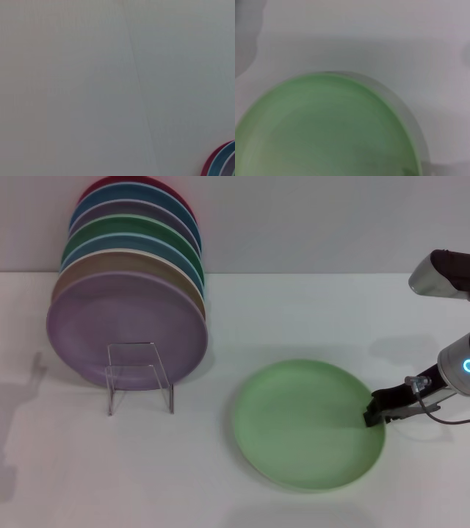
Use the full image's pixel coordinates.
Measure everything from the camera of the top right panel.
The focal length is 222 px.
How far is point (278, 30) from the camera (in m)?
0.30
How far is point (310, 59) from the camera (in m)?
0.28
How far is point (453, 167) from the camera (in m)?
0.23
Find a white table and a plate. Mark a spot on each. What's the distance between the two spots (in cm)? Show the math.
White table: at (381, 36), depth ≈ 26.3 cm
Plate: at (327, 128), depth ≈ 26.5 cm
Offset across the image ≈ 12.7 cm
Depth offset = 26.5 - 26.3 = 0.2 cm
Straight-line distance = sqrt(offset across the image^2 + depth offset^2) = sqrt(12.7^2 + 0.2^2) = 12.7 cm
